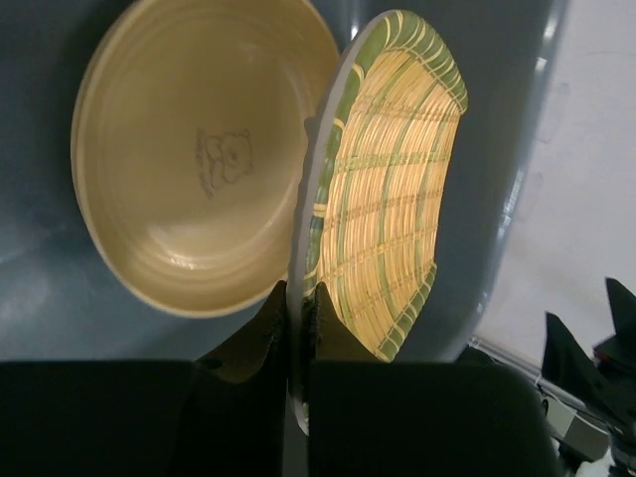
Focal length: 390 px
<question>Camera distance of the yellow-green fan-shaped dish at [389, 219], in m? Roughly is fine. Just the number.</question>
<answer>0.21</answer>
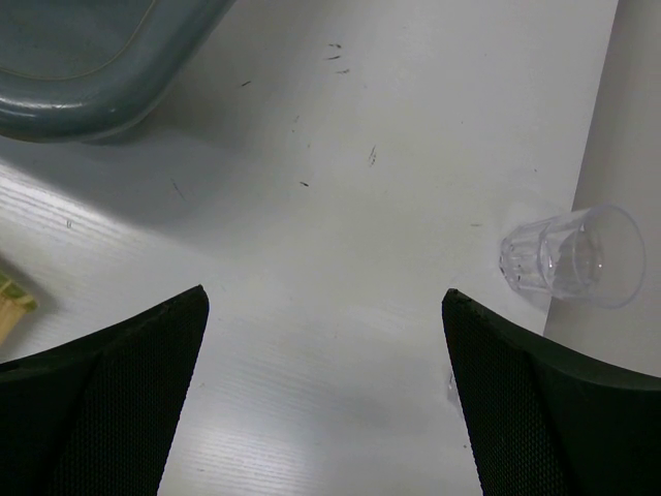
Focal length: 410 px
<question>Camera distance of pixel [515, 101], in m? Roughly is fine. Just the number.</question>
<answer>0.40</answer>
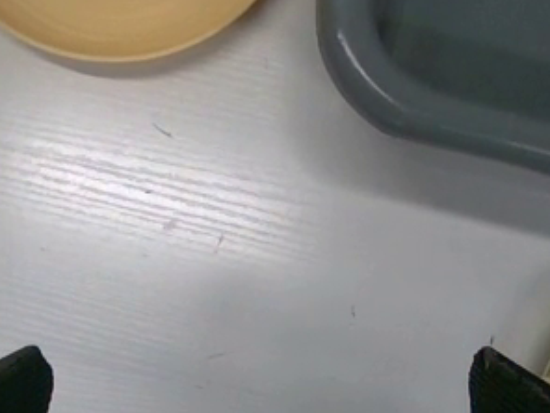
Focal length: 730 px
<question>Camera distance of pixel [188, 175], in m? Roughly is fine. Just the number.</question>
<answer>0.41</answer>
